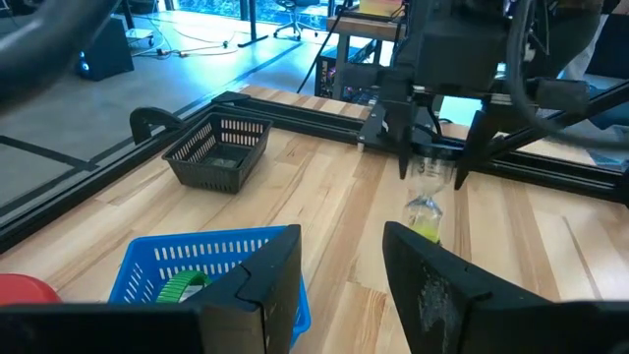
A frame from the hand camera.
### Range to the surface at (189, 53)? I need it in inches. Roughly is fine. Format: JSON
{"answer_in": 151}

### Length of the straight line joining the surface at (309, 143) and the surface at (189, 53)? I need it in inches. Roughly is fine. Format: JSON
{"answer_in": 152}

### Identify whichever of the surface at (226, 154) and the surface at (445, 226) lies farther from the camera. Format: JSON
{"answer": "surface at (226, 154)"}

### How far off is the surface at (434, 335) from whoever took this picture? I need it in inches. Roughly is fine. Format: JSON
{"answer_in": 3}

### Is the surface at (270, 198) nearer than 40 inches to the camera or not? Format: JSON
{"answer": true}

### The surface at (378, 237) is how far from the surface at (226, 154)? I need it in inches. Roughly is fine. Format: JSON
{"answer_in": 11}

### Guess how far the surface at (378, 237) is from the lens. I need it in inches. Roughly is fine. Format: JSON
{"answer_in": 16}

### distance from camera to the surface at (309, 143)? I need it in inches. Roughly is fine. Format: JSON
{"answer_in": 23}

